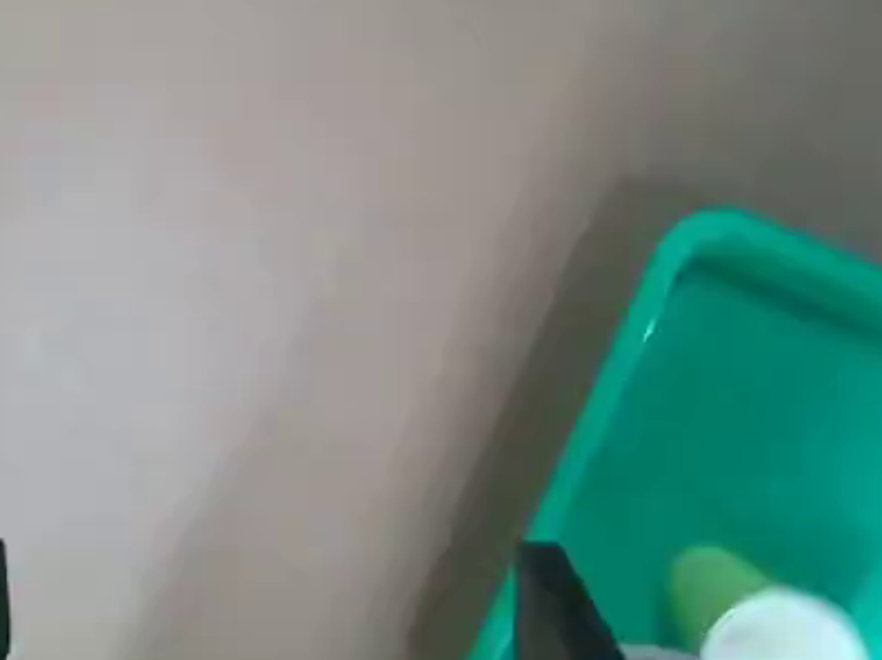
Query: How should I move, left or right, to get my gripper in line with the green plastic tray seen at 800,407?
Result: right
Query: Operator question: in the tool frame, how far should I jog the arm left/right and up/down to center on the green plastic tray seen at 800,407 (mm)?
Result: right: 274, then down: 63
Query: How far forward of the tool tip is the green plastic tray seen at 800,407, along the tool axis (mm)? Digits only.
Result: 318
